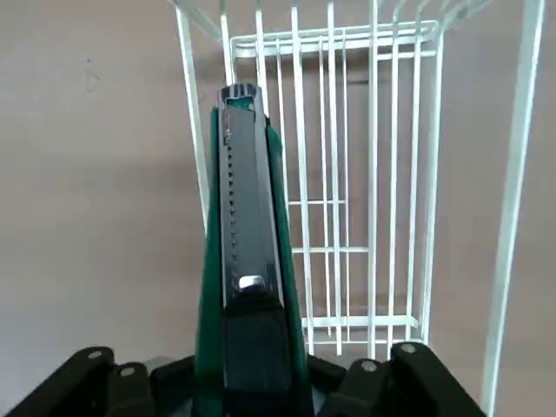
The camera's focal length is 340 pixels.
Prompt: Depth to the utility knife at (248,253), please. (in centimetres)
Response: 10.9

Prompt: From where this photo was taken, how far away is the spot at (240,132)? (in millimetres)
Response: 137

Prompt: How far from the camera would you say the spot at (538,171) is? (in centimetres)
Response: 32.9

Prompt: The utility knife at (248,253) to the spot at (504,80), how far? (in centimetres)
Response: 32.6

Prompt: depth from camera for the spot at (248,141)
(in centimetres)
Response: 13.4

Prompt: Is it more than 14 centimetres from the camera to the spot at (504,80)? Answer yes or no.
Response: yes

